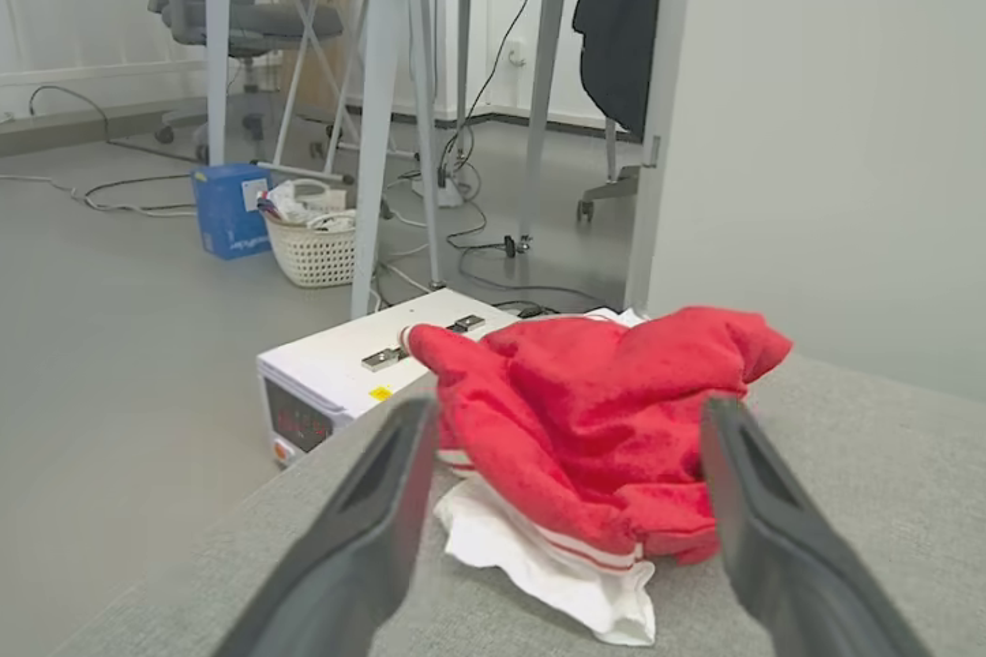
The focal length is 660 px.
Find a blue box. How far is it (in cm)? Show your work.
Pixel: (228, 184)
Endpoints: (230, 164), (230, 258)
Span in the image = 258 - 164 = 94 px
Real span ≈ 21.8 cm
Distance from the camera = focal length · real span / span in the image = 660 · 21.8 / 94 = 153.1 cm
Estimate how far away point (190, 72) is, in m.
2.86
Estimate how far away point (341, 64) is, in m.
2.61
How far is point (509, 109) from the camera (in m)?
3.14
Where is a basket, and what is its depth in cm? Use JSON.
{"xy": [312, 252], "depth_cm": 141.6}
